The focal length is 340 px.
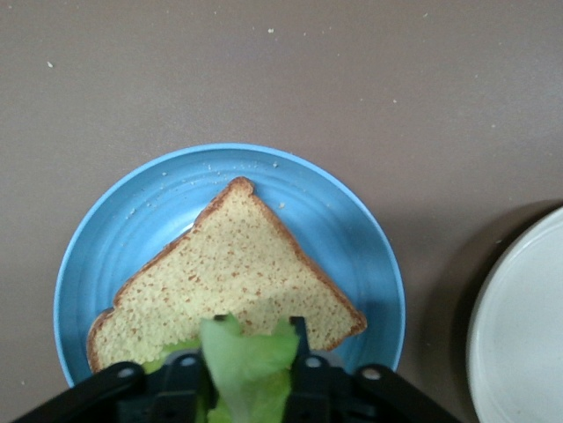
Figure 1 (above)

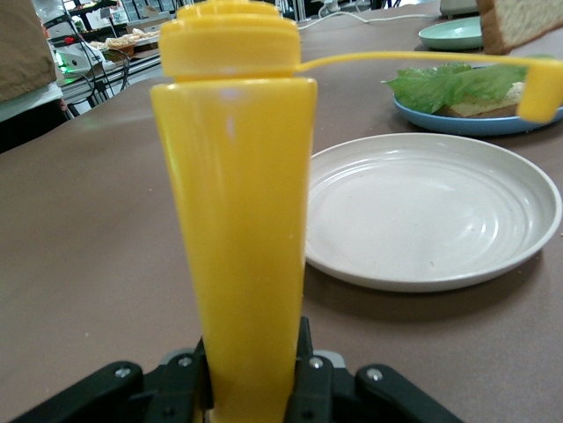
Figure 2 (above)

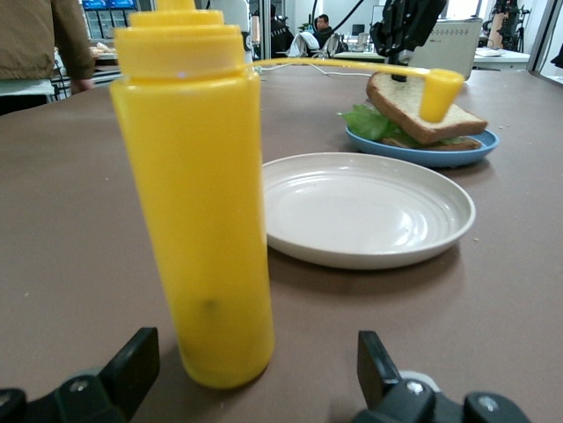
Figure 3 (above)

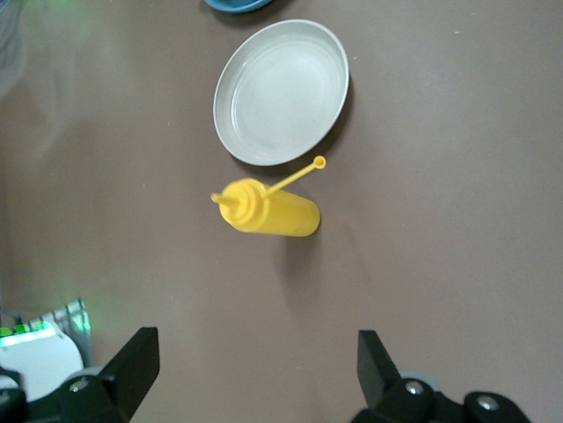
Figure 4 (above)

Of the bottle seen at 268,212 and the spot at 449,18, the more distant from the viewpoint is the spot at 449,18.
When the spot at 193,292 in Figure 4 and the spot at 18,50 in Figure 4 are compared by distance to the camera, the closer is the spot at 193,292 in Figure 4.
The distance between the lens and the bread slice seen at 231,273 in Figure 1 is 196mm.
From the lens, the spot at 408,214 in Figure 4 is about 372mm away.
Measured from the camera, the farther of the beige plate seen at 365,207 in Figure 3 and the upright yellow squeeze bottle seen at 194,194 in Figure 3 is the beige plate.
